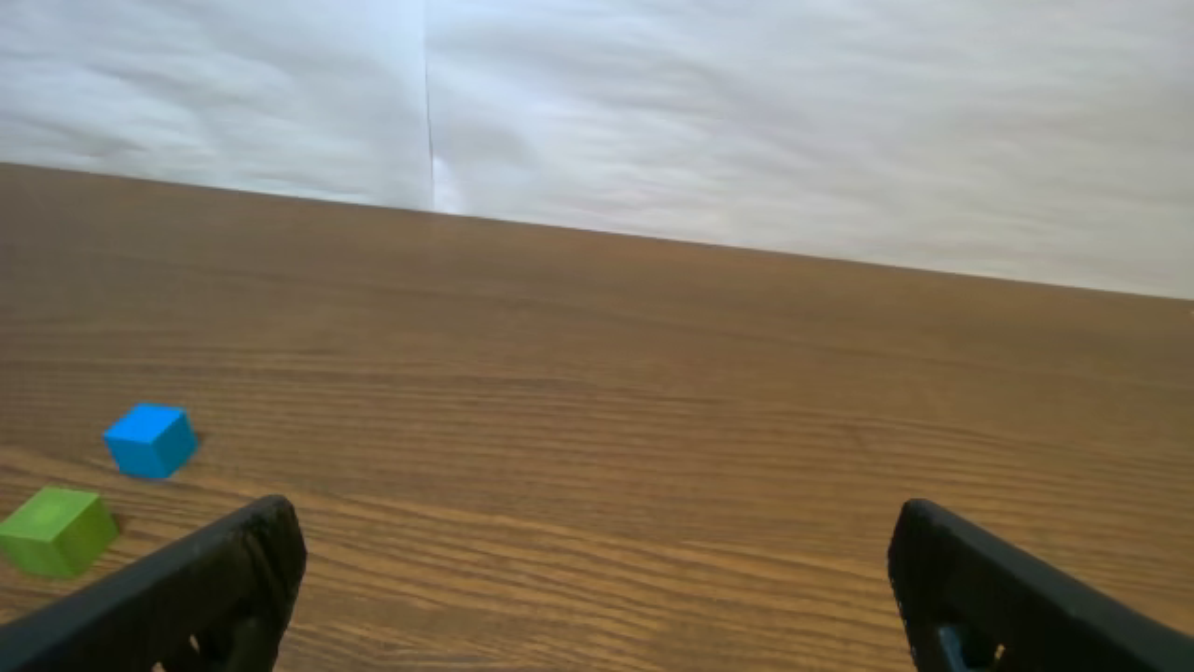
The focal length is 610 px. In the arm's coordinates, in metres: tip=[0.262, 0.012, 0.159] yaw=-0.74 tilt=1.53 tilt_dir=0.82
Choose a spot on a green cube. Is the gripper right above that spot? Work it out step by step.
Green cube: pixel (55, 532)
Where the gripper would land: below the image
Error right in the image ≈ -0.218 m
Error up in the image ≈ 0.105 m
Image right, in the arm's axes = (cos(yaw), sin(yaw)) = (cos(-0.74), sin(-0.74)) = (0.738, -0.674)
Image up, in the arm's axes = (-sin(yaw), cos(yaw)) = (0.674, 0.738)
Move = error right · image right + error up · image up = -0.218 · (0.738, -0.674) + 0.105 · (0.674, 0.738) = (-0.090, 0.224) m
Goal = tip + move = (0.262, 0.012) + (-0.090, 0.224) = (0.172, 0.236) m
Distance to move = √((-0.090)² + 0.224²) = 0.241 m
Lined up (within 0.02 m)? 0.241 ≥ 0.02, so no
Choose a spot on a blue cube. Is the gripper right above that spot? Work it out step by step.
Blue cube: pixel (152, 443)
Where the gripper would land: below the image
Error right in the image ≈ -0.216 m
Error up in the image ≈ 0.164 m
Image right, in the arm's axes = (cos(yaw), sin(yaw)) = (cos(-0.74), sin(-0.74)) = (0.738, -0.674)
Image up, in the arm's axes = (-sin(yaw), cos(yaw)) = (0.674, 0.738)
Move = error right · image right + error up · image up = -0.216 · (0.738, -0.674) + 0.164 · (0.674, 0.738) = (-0.049, 0.267) m
Goal = tip + move = (0.262, 0.012) + (-0.049, 0.267) = (0.213, 0.279) m
Distance to move = √((-0.049)² + 0.267²) = 0.271 m
Lined up (within 0.02 m)? 0.271 ≥ 0.02, so no
